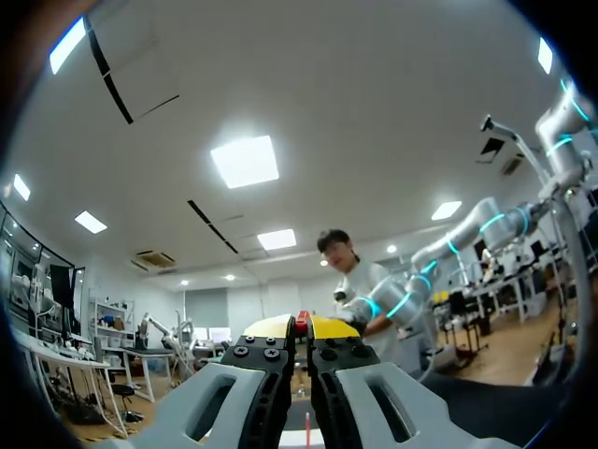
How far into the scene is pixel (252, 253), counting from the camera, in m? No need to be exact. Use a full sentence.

The depth of pixel (252, 253) is 3.8 metres.

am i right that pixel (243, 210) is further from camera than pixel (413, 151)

yep

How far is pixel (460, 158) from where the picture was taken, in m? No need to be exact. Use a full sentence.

In camera coordinates, pixel (460, 158) has a depth of 2.2 metres.

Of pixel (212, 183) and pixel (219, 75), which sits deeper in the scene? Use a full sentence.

Between pixel (219, 75) and pixel (212, 183), the one that lies farther from the camera is pixel (212, 183).

